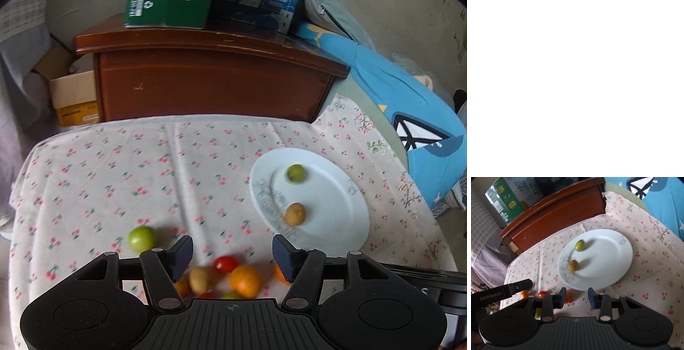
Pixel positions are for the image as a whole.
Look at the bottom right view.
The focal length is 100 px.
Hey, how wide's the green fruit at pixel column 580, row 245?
Roughly 28 mm.
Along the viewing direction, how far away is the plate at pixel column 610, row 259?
Close to 232 mm.
